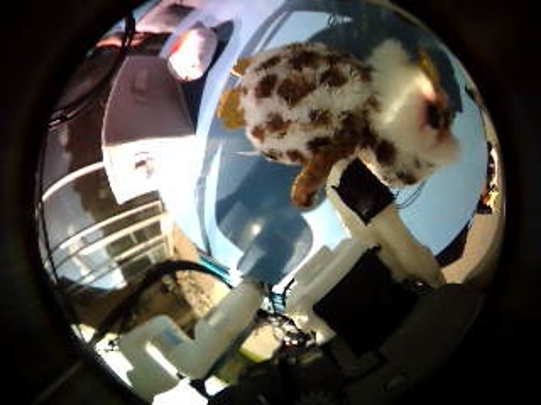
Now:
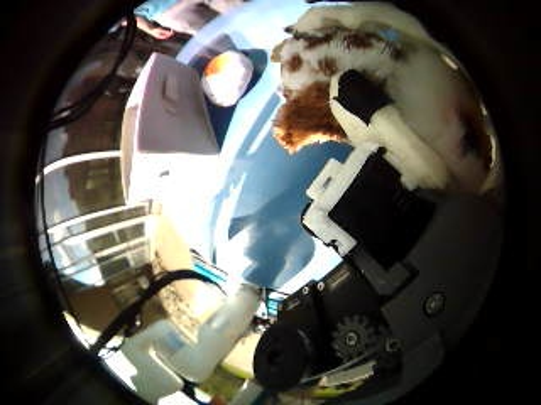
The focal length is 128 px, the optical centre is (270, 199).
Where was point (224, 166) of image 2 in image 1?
[201, 142]
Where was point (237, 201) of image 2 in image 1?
[218, 179]
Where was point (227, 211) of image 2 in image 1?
[210, 193]
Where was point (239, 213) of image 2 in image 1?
[222, 193]
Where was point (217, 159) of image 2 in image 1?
[193, 137]
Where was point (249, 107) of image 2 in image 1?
[218, 73]
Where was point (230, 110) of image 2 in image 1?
[200, 84]
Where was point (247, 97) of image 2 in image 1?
[216, 66]
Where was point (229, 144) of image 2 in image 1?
[203, 119]
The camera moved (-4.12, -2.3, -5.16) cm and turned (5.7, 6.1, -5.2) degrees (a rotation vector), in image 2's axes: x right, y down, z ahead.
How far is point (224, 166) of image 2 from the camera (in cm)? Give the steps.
Match in image 1: (201, 142)
Lens distortion: too large to triangulate
Estimated depth ≈ 25.0 cm
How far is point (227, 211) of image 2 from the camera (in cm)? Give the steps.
Match in image 1: (210, 193)
Lens distortion: small
With the camera's turn undone = (210, 193) rotated by (-5.7, -6.1, 5.2) degrees = (193, 199)
Parallax in x = 193 − 227 = -34 px
Pixels from centre = 193 − 270 = -77 px
Depth = (focal length × move right − pixels from centre × move ahead) ÷ parallax = (128 × (-4.12) − (-77) × (-5.16)) ÷ (-34) = (-527.36 − 397.32) ÷ (-34) = -924.68 ÷ (-34) = 27.2 cm
